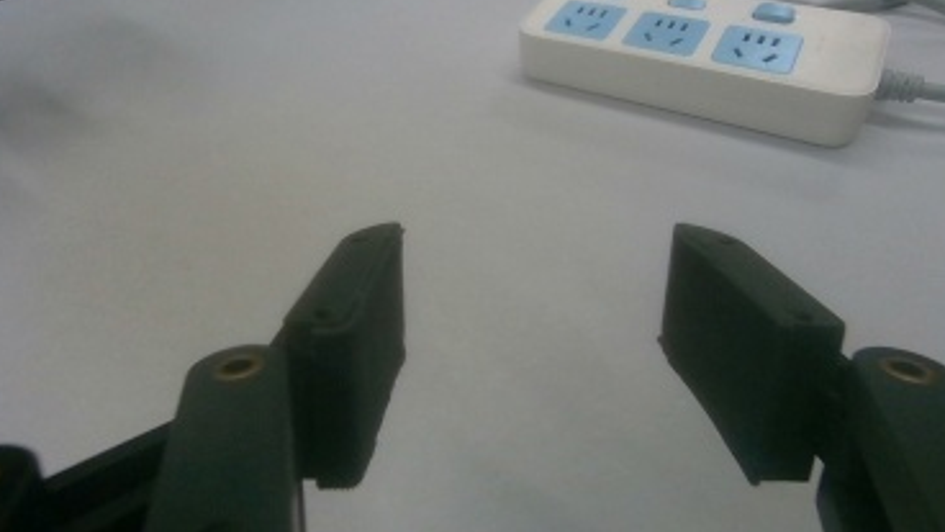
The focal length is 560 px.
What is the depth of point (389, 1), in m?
0.390
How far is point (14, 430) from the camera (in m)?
0.193
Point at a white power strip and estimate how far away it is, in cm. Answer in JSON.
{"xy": [766, 65], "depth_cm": 24.4}
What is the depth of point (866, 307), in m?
0.193
